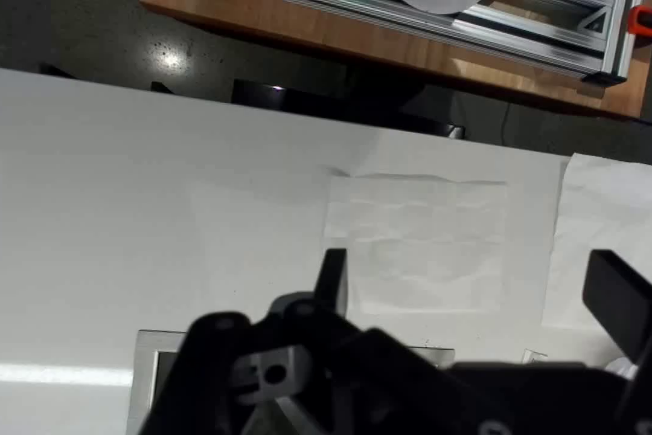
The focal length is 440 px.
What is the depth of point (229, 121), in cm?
38.9
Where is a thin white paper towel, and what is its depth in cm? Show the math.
Position in the image: (418, 228)
Opposite edges: (327, 243), (503, 250)
Span in pixels = sqrt((503 - 327)^2 + (250 - 243)^2) = 176 px
Physical span: about 17.3 cm
Distance = focal length * physical span / span in pixels = 440 * 17.3 / 176 = 43.2 cm
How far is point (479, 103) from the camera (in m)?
1.344
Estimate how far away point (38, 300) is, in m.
0.369
